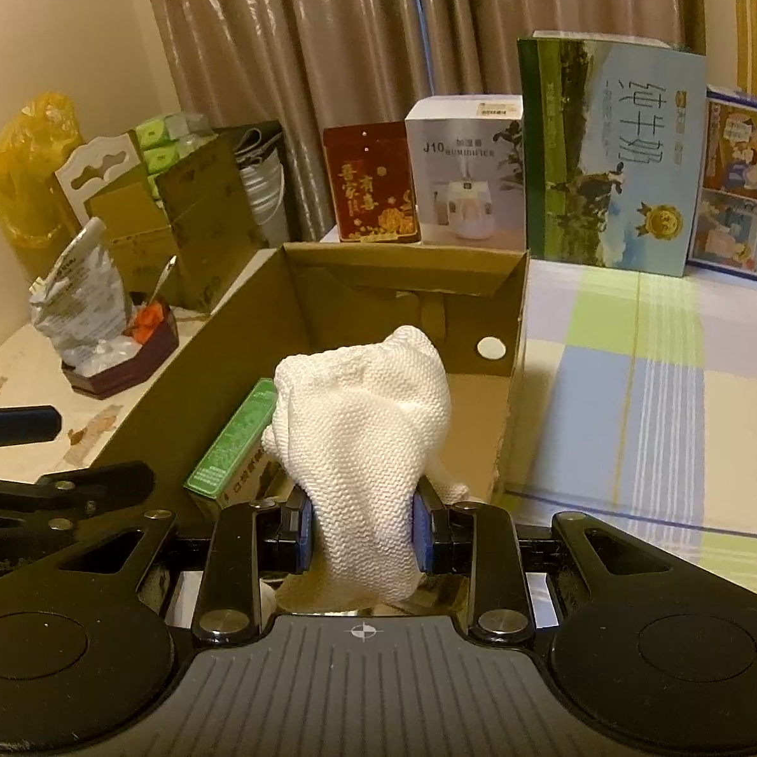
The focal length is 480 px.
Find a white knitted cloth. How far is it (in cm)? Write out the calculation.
Pixel: (365, 420)
Opposite edges: (348, 346), (375, 606)
Size in pixels = √((375 - 348)² + (606 - 346)²) = 261 px
Actual size ≈ 7.8 cm
Depth = focal length · actual size / size in pixels = 480 · 7.8 / 261 = 14.3 cm
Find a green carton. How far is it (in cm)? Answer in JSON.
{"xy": [231, 446], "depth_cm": 33.4}
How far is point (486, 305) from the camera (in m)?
0.369
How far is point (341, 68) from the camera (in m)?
1.325
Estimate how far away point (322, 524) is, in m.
0.115
